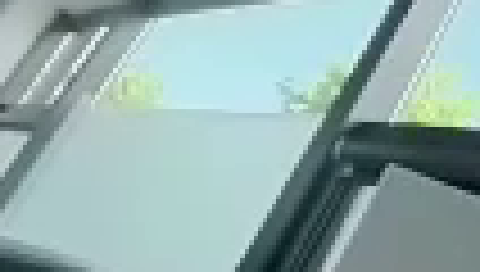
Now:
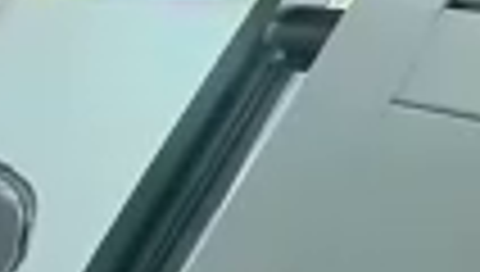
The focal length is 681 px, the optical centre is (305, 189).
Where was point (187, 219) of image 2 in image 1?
out of view
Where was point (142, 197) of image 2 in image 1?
out of view
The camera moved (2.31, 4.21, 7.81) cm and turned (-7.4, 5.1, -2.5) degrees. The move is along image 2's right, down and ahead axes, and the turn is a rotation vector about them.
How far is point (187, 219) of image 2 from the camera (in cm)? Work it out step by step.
Same point in image 1: out of view, so can't triangulate
Estimated depth ≈ 127.8 cm
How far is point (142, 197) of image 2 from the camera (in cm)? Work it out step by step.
Same point in image 1: out of view, so can't triangulate
Estimated depth ≈ 128.5 cm
